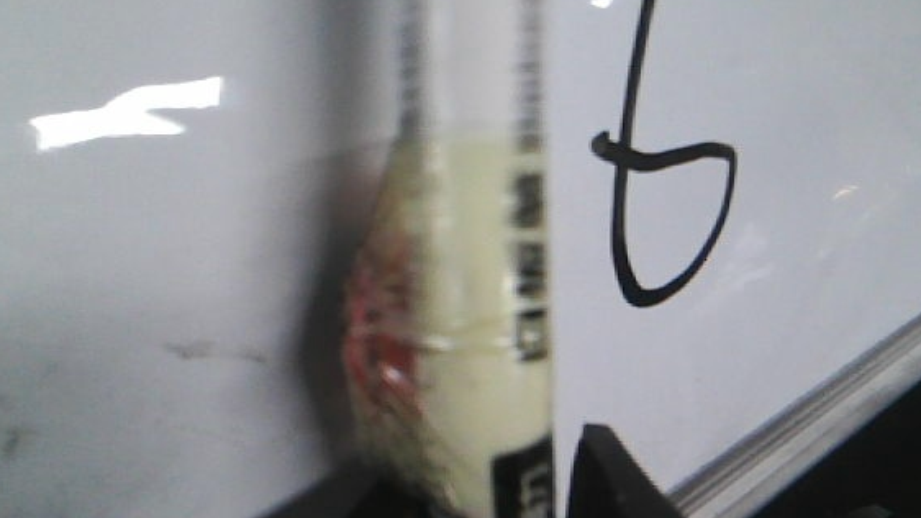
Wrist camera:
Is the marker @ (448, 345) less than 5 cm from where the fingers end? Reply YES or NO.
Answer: YES.
